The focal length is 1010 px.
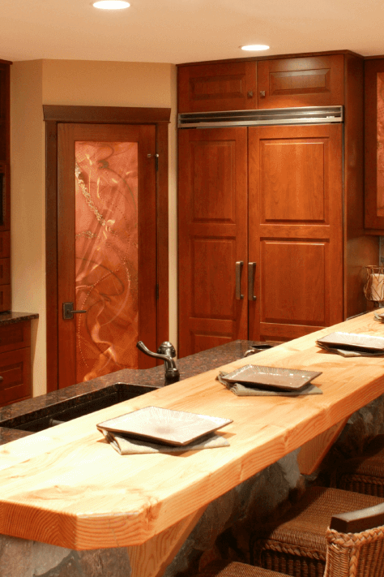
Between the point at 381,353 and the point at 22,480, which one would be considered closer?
the point at 22,480

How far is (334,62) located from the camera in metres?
5.85

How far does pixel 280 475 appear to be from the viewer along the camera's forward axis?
296 centimetres

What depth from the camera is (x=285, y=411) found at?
2182 mm

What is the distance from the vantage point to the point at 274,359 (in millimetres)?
2914

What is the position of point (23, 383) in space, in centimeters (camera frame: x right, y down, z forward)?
(-103, 58, 613)

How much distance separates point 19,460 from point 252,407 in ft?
2.09

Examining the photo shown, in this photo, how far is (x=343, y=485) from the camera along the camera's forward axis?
9.97ft

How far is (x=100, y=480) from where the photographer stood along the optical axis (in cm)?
166

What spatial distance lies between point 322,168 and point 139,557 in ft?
13.7

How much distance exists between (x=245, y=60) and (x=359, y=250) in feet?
4.21

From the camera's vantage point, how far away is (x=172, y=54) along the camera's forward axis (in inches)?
232

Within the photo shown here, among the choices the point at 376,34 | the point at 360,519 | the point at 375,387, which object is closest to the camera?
the point at 360,519

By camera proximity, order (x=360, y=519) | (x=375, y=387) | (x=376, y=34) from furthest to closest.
(x=376, y=34) → (x=375, y=387) → (x=360, y=519)

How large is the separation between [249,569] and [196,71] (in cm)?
453

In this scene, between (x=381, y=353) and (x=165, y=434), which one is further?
(x=381, y=353)

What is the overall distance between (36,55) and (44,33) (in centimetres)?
74

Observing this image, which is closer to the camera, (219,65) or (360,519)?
(360,519)

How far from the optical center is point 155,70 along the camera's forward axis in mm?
6212

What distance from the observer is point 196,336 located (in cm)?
631

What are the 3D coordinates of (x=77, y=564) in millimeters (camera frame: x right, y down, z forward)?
(-214, 513, 1830)

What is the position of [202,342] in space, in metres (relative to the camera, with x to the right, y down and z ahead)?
(0.07, 0.34, 6.29)

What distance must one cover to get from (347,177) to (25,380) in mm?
2251
